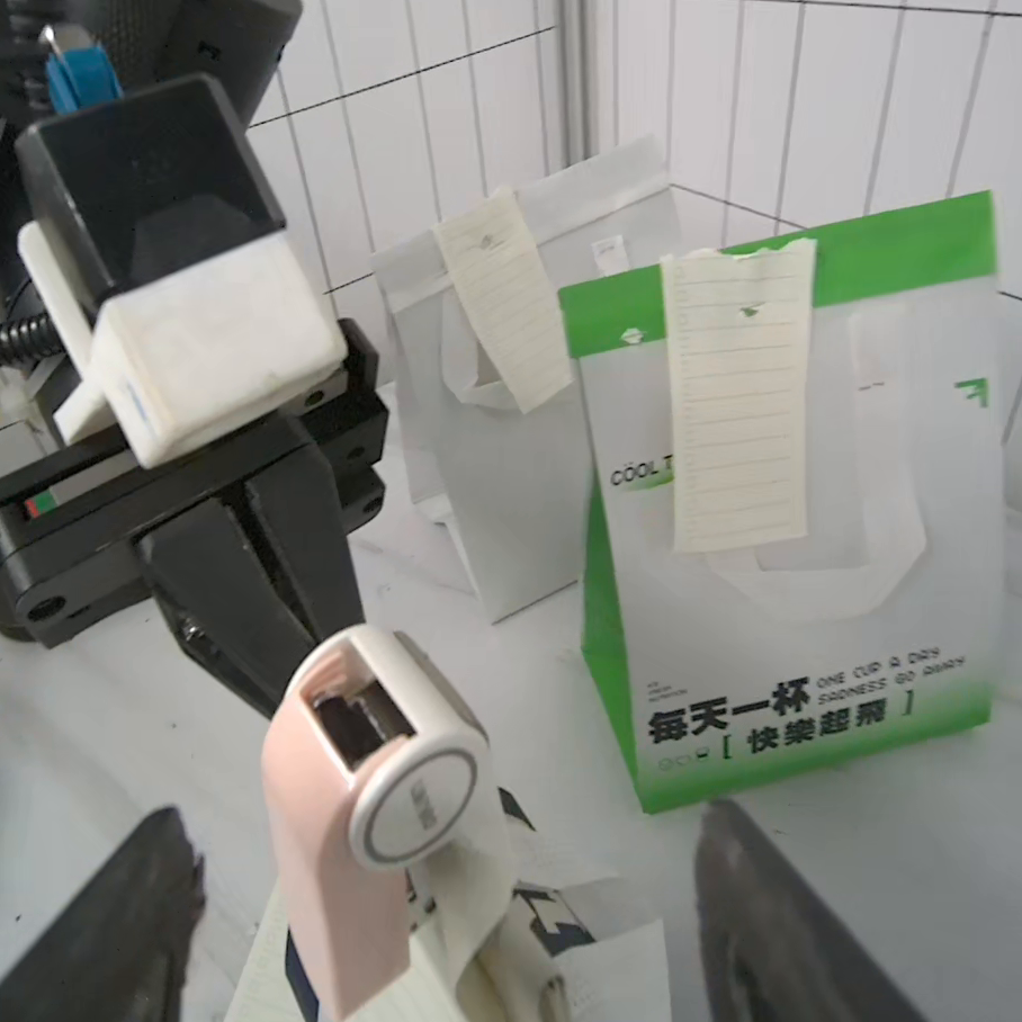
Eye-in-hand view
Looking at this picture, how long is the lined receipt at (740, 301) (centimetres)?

Estimated 12.6cm.

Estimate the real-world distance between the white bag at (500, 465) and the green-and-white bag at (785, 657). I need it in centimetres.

approx 20.1cm

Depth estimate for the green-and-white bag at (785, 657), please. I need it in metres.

The green-and-white bag at (785, 657) sits about 0.383m away.

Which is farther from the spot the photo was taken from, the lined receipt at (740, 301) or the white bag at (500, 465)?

That's the white bag.

